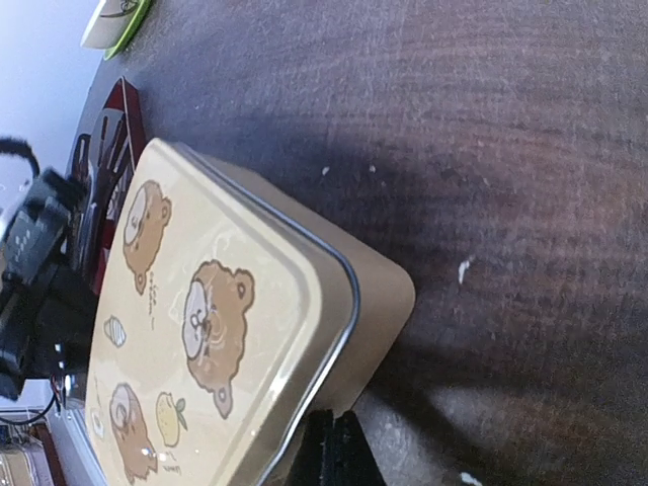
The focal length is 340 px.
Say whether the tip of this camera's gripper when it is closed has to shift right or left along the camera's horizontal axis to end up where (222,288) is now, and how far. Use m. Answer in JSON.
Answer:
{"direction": "left", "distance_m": 0.033}

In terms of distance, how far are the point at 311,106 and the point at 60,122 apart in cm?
68.4

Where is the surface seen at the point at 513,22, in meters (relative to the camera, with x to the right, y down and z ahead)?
(0.066, -0.078, 0.093)

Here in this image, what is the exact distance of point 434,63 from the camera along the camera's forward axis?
4.37 inches

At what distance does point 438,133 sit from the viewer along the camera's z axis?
0.108 m

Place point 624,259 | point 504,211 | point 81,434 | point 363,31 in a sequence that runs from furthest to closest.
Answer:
1. point 81,434
2. point 363,31
3. point 504,211
4. point 624,259

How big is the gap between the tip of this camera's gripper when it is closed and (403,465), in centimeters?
3.3

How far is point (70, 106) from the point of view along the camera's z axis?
0.531m

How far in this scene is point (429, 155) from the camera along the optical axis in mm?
109

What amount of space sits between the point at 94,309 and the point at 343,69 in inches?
7.41

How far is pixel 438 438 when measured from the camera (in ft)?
0.307

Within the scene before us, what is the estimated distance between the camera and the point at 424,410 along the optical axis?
98 millimetres

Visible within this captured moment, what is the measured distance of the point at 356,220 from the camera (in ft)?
0.404

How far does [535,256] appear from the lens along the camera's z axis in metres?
0.086

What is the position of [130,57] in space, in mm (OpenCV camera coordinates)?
(-269, -248, 364)

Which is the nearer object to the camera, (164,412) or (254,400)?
(254,400)

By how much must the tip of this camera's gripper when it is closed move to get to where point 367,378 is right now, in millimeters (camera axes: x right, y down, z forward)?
(11, -9, 15)

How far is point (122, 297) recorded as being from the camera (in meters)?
0.135

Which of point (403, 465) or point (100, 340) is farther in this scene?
point (100, 340)

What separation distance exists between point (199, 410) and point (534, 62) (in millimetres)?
157

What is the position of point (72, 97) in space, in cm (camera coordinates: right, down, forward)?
(-53.3, -29.7, 53.1)

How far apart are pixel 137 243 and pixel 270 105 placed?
0.300 ft

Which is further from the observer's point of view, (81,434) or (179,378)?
(81,434)

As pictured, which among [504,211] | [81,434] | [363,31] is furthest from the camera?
[81,434]

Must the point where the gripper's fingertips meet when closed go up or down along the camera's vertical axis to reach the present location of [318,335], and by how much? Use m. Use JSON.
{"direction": "up", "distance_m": 0.032}

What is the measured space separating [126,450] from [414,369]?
5.47 inches

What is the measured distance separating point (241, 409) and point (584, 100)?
0.447 ft
